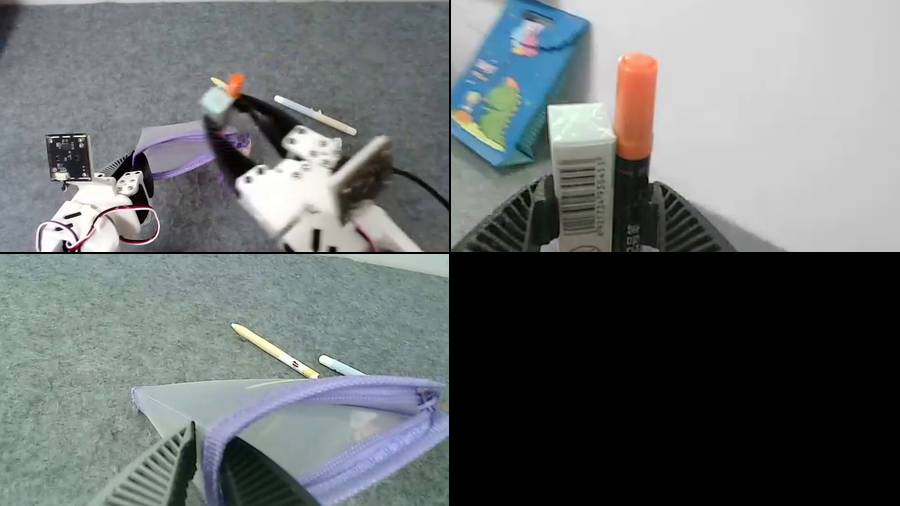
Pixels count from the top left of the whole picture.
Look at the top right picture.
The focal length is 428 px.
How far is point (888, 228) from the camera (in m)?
0.481
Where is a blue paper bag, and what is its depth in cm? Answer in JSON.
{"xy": [514, 94], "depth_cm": 69.4}
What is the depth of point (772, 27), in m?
0.504
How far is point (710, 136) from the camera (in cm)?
59.9
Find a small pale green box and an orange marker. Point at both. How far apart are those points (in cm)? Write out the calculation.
Small pale green box: pixel (580, 180), depth ≈ 11.6 cm
Orange marker: pixel (632, 138), depth ≈ 11.2 cm
Difference in the image plane ≈ 1.8 cm
Depth difference = 11.6 − 11.2 = 0.4 cm
Distance = √(difference in the image plane² + depth difference²) = √(1.8² + 0.4²) = 1.8 cm
